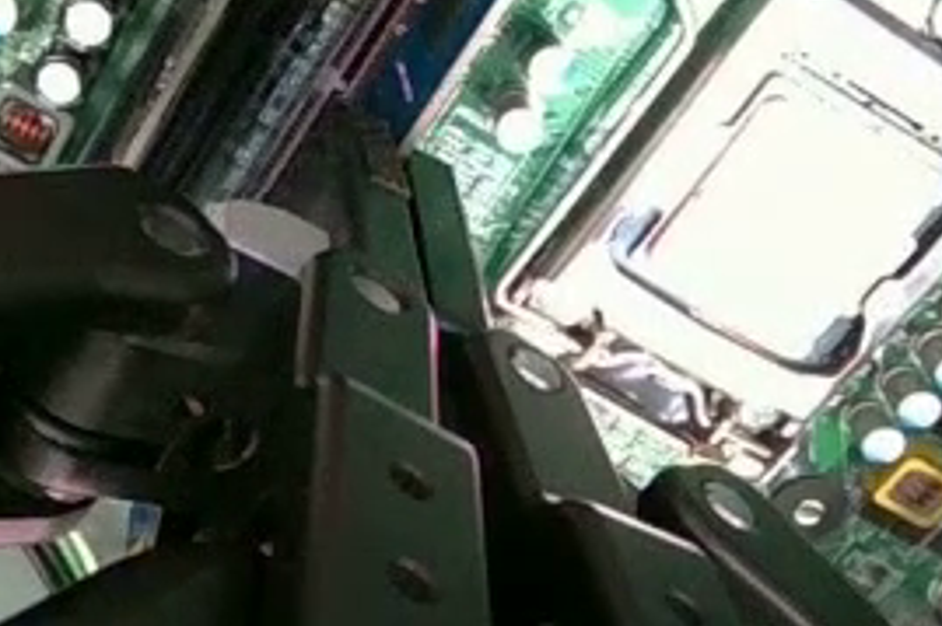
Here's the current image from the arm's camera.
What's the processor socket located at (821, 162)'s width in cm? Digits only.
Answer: 6.0
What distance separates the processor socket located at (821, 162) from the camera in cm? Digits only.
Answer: 18.5
